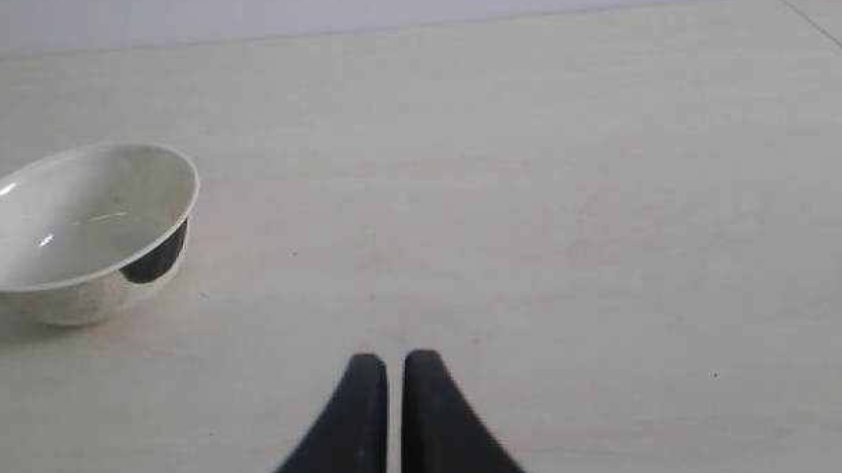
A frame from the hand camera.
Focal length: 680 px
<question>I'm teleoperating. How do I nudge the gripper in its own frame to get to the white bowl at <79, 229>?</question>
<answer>18.6 centimeters left, 7.8 centimeters down, 28.6 centimeters forward</answer>
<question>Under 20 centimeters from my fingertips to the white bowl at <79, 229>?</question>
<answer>No</answer>
